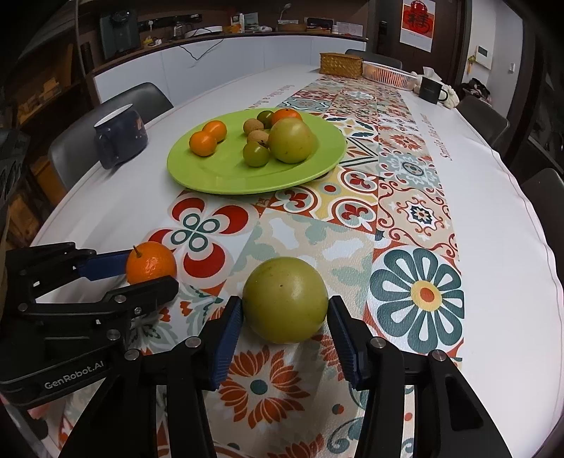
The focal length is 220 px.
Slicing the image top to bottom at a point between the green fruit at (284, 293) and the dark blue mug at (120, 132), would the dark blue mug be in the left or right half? Left.
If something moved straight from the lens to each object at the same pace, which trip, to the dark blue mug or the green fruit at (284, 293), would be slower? The dark blue mug.
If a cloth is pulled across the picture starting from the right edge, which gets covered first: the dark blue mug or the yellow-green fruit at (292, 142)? The yellow-green fruit.
